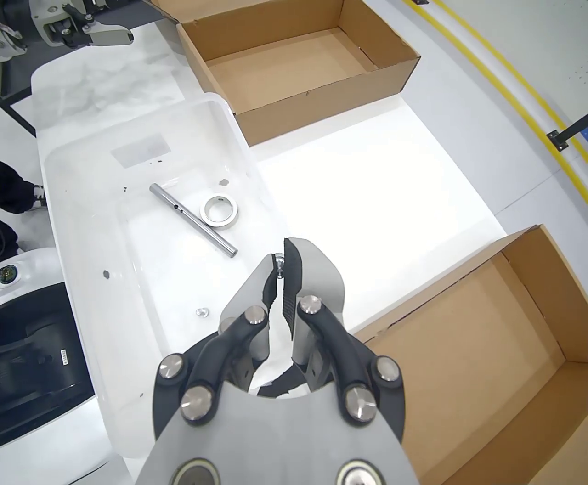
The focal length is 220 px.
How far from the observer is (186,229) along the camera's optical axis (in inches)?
11.72

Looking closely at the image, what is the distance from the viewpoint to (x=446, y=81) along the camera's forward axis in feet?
3.311

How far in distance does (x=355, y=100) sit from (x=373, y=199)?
17.5 cm

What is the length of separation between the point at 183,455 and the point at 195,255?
0.262 metres

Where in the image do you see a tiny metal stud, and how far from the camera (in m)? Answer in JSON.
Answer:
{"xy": [201, 312], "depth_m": 0.270}

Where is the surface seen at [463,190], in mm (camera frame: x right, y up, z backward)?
(288, 92, -350)

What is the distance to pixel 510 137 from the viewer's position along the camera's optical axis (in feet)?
3.200

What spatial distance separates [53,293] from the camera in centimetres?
54.4

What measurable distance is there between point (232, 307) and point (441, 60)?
1.607 meters

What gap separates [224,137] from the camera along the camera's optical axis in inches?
10.82

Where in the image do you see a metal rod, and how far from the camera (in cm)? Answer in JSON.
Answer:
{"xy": [193, 219], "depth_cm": 29.2}

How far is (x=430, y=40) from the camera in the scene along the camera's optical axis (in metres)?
1.088

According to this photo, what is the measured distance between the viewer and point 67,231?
197 mm

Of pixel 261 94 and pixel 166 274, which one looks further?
pixel 261 94

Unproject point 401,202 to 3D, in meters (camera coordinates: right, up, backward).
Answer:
(0.174, 0.065, -0.335)

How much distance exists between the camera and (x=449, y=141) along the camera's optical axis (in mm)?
940

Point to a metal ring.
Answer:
[218, 210]

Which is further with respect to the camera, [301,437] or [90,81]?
[90,81]

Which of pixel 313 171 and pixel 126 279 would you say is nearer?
pixel 126 279

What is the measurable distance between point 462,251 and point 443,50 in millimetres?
1430
